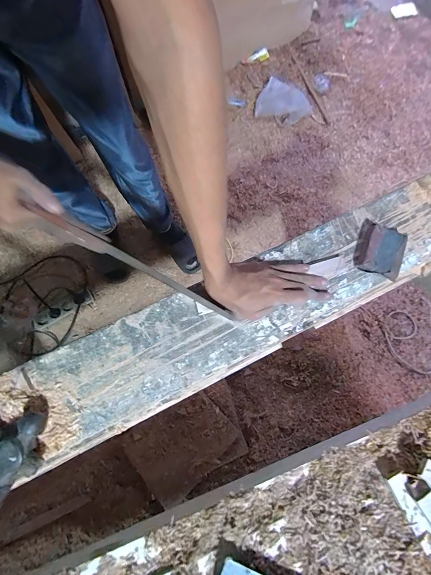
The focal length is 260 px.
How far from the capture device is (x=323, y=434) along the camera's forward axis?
0.70m

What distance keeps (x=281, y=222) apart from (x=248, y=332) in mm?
835

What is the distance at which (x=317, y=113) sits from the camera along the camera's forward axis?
124.5cm

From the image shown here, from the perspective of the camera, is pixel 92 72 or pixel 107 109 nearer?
pixel 92 72

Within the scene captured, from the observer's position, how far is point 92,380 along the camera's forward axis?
35.2 cm

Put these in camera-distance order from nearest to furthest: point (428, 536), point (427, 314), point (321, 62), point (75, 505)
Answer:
1. point (428, 536)
2. point (75, 505)
3. point (427, 314)
4. point (321, 62)

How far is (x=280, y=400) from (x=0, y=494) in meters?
0.62

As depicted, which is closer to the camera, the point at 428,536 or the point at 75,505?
the point at 428,536

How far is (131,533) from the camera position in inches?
12.87

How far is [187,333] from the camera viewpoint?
0.37 metres

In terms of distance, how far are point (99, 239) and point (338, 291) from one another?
33.9cm

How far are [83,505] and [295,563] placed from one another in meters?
0.55

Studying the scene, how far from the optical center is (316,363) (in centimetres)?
76.0

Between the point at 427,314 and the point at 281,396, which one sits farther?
the point at 427,314

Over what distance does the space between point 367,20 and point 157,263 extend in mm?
1850

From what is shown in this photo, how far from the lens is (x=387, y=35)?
4.850 feet

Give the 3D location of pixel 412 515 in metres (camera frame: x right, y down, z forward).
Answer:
(0.225, 0.260, 0.302)

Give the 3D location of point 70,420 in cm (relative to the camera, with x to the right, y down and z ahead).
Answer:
(-18.5, 16.9, 33.8)

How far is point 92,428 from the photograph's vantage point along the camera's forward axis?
13.27 inches

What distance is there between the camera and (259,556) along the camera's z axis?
30.5 cm

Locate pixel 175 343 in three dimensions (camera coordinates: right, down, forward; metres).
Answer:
(-0.055, 0.077, 0.367)

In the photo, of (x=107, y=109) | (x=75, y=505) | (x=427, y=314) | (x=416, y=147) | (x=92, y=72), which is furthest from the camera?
(x=416, y=147)

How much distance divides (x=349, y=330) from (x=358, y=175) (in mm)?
734
